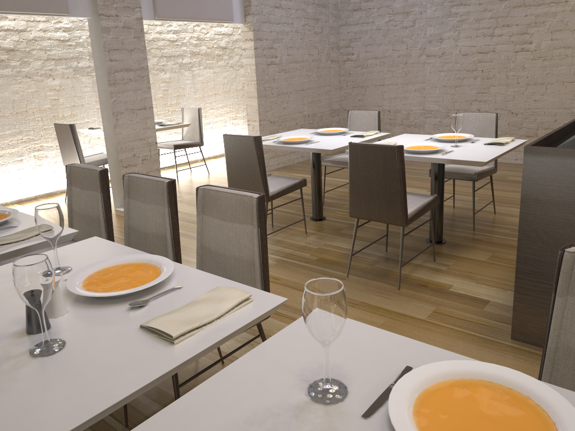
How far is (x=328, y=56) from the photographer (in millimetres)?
7618

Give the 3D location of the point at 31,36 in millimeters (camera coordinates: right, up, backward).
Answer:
(-2912, 1805, -5665)

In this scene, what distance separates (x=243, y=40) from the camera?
643 centimetres

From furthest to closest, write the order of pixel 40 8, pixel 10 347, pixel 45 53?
pixel 45 53 > pixel 40 8 > pixel 10 347

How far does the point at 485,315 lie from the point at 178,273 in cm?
189

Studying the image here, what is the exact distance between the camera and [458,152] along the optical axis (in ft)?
11.1

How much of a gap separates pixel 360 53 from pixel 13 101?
15.7 ft

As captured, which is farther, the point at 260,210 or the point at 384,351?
the point at 260,210

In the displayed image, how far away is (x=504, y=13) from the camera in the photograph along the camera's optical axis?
20.3 feet

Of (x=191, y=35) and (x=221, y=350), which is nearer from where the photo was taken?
(x=221, y=350)

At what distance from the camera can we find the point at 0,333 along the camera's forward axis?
128 centimetres

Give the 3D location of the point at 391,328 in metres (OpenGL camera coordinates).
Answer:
(0.56, -0.72, -2.67)

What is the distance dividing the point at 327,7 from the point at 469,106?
257 cm

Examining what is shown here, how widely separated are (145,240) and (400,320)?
4.71 ft

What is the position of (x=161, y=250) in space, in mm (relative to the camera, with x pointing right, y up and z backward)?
(-600, -265, -2378)

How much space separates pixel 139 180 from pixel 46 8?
2.90 metres

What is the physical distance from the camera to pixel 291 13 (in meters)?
6.83

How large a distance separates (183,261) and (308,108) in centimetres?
419

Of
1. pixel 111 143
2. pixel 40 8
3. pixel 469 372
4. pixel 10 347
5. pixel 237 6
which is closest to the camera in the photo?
pixel 469 372

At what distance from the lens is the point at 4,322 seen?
134cm

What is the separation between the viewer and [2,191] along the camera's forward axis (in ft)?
18.5

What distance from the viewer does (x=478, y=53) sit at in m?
6.49

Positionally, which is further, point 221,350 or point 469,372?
point 221,350
